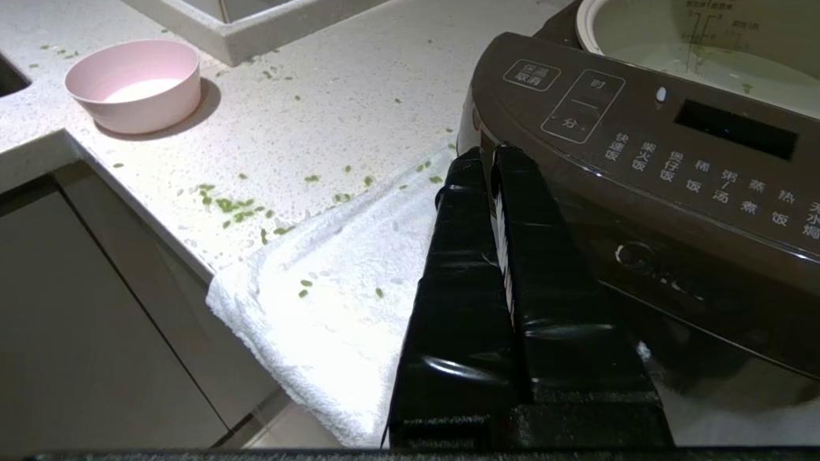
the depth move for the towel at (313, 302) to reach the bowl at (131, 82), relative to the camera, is farther
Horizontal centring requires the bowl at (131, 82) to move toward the right.
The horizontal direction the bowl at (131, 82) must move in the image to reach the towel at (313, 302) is right.
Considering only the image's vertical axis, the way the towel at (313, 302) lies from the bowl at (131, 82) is down.
